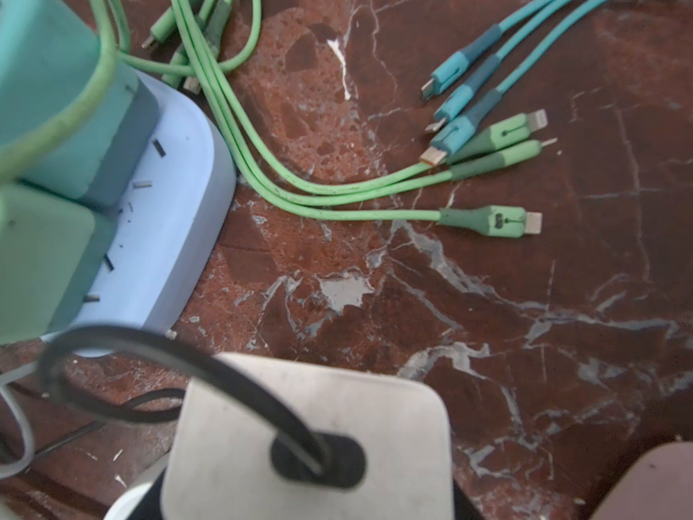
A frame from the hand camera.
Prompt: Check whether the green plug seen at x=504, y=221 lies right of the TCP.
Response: yes

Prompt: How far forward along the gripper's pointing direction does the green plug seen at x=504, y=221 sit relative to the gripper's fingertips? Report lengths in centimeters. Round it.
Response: 6 centimeters

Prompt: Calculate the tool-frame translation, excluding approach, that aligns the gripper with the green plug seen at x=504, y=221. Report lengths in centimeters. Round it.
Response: 8 centimeters right / 4 centimeters up

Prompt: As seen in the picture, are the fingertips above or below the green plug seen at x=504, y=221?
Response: below

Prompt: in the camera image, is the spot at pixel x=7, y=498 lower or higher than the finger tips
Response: lower

